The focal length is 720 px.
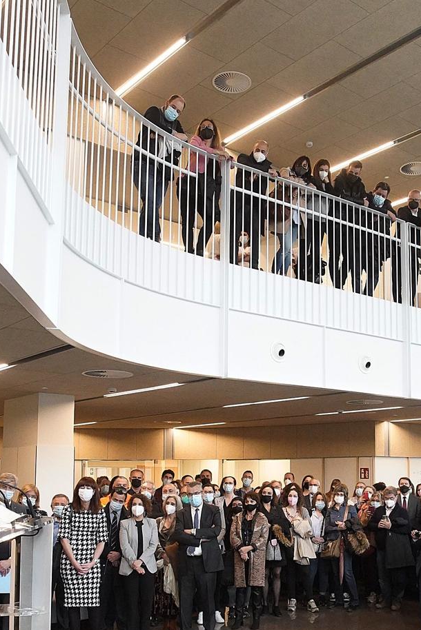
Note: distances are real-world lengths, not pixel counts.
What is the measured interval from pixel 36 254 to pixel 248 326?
12.3 ft

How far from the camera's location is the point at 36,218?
5364 mm

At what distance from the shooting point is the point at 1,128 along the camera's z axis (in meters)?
4.24

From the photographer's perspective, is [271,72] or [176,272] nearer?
[176,272]

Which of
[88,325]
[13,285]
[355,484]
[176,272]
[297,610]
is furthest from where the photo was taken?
[355,484]

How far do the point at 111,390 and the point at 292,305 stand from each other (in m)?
2.57

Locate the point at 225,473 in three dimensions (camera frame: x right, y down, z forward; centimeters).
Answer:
(33, 359, 1600)

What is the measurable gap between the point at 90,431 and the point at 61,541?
958 cm

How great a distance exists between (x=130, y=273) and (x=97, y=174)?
3.24ft

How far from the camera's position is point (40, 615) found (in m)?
3.79

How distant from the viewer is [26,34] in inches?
200

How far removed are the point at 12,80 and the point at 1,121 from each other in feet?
1.87

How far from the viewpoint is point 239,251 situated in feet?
29.4

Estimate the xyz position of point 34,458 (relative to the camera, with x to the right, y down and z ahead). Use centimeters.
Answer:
(-224, 186, 935)

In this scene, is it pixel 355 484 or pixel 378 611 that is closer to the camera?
pixel 378 611

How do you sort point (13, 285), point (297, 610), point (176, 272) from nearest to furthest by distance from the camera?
point (13, 285) < point (176, 272) < point (297, 610)

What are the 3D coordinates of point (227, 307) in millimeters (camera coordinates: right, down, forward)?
(209, -58, 8473)

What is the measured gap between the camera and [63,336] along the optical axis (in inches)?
247

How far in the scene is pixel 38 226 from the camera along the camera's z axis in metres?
5.45

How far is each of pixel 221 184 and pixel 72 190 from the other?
2.74 metres

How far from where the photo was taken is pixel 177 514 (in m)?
7.83

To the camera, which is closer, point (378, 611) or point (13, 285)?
point (13, 285)

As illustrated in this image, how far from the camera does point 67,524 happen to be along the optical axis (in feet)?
24.7
